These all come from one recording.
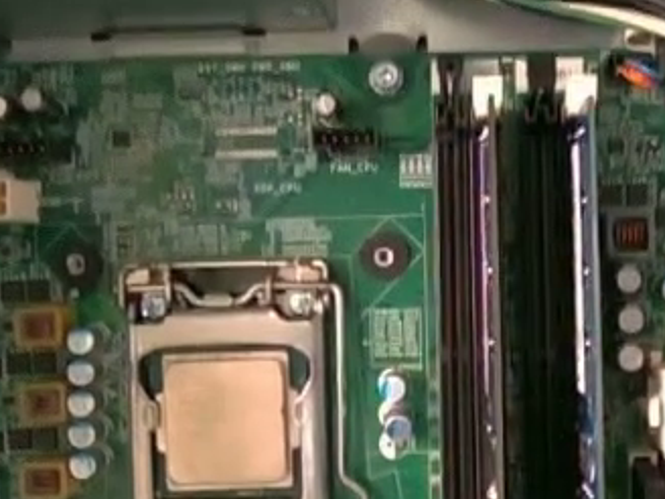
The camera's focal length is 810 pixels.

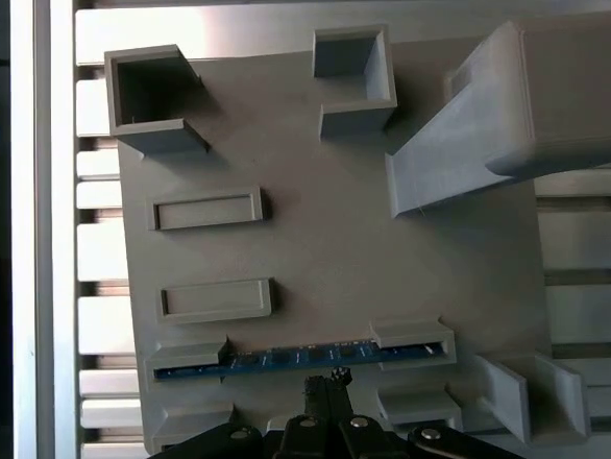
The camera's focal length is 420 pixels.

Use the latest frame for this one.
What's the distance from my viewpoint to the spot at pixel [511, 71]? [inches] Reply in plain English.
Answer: The z-distance from the camera to the spot at pixel [511, 71] is 3 inches.
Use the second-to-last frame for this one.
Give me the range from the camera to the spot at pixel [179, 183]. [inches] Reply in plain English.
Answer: From the look of it, the spot at pixel [179, 183] is 8 inches from the camera.
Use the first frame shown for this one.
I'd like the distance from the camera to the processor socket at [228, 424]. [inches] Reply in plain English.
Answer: The distance from the camera to the processor socket at [228, 424] is 8 inches.
